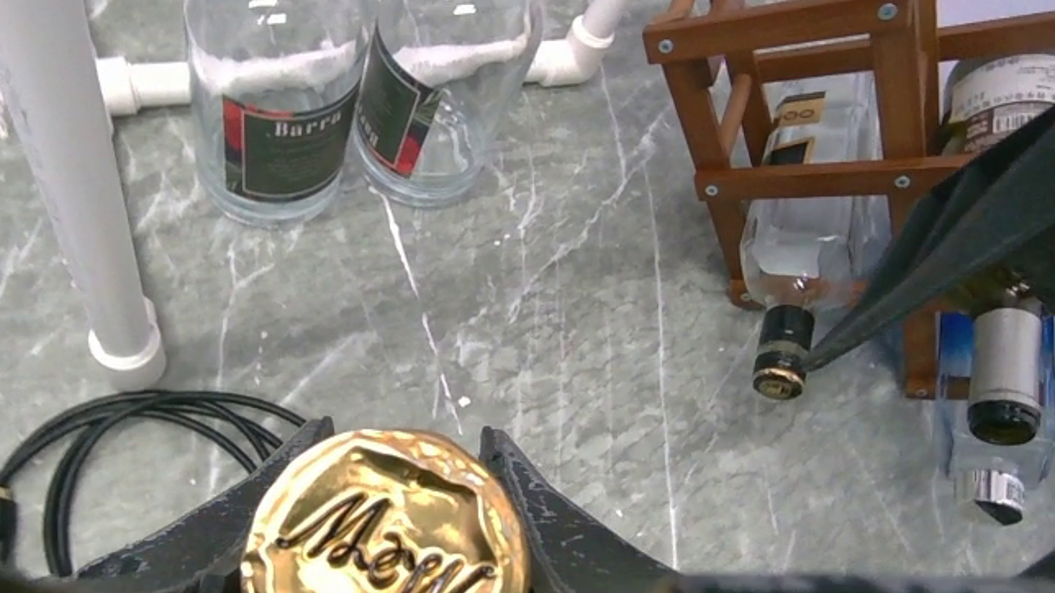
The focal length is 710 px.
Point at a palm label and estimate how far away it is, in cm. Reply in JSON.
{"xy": [284, 144], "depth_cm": 37.6}
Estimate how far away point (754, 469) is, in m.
0.478
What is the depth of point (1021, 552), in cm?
51.0
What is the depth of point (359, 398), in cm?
42.5
